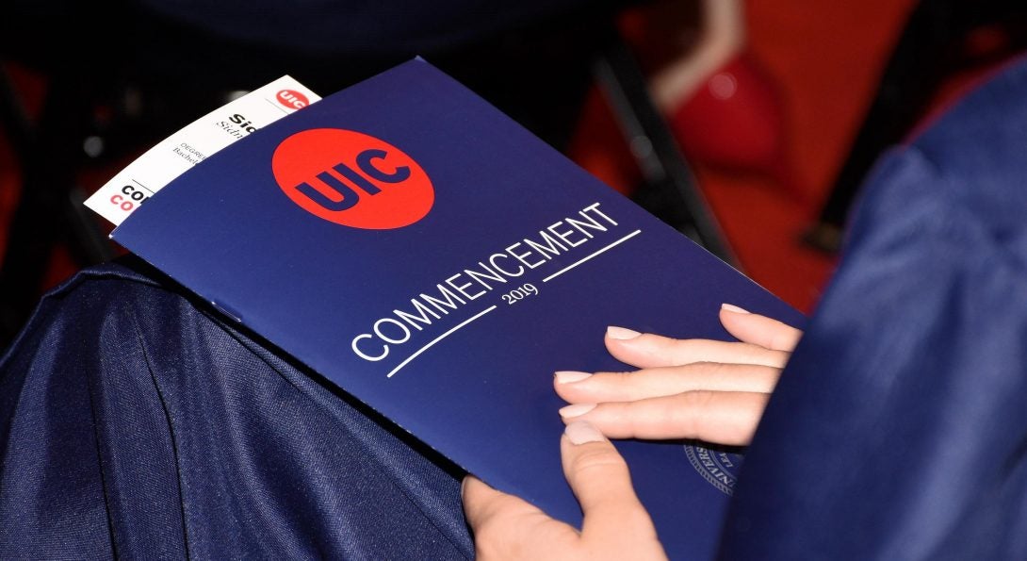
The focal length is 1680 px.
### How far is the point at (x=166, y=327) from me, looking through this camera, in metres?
0.562

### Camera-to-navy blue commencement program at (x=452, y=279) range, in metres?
0.559

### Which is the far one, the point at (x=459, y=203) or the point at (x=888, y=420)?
point at (x=459, y=203)

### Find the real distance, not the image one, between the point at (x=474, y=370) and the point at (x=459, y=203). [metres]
0.074

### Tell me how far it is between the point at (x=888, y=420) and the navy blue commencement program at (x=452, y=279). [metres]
0.189

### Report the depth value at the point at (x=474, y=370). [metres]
0.541

